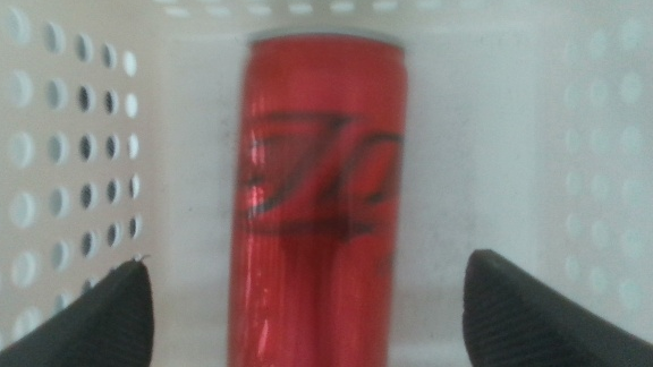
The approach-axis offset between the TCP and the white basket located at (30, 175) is 2.6 centimeters.
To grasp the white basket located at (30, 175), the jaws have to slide left.
